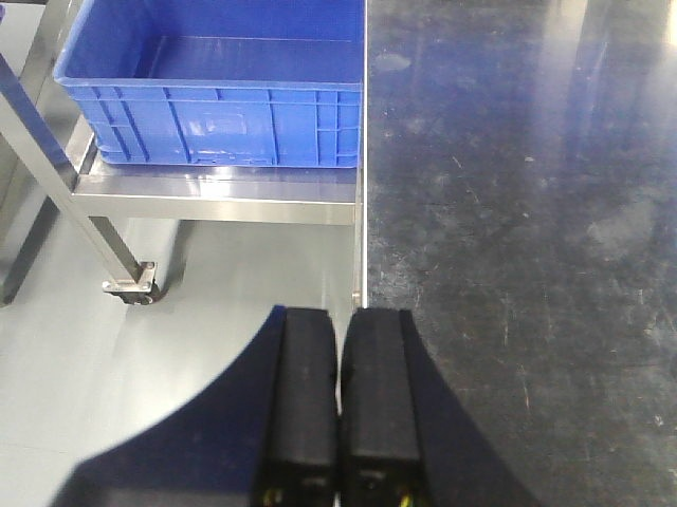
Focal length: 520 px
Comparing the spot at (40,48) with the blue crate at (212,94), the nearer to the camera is the blue crate at (212,94).
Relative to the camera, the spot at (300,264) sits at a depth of 1.20 m.
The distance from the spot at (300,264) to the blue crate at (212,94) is 0.58 m.
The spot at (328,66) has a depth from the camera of 0.96 m.
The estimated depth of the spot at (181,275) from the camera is 1.20 m.
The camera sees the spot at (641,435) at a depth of 0.22 m.
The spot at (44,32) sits 1.23 m from the camera.
